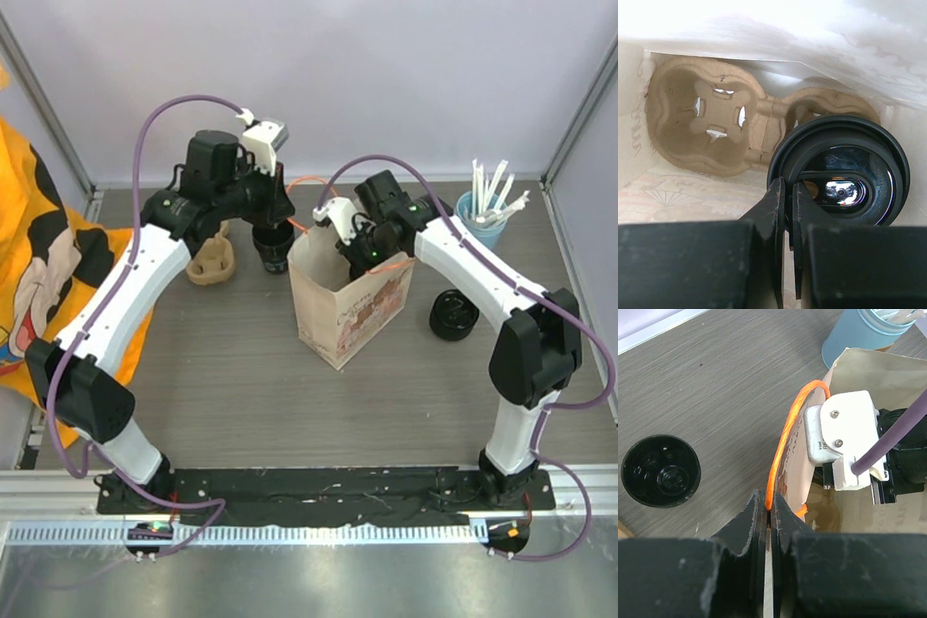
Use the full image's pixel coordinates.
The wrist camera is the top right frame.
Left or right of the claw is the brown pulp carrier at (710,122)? Left.
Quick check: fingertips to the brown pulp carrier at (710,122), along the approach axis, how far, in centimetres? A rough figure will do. Around 12 cm.
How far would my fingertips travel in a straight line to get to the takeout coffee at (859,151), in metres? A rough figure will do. Around 0.04 m.
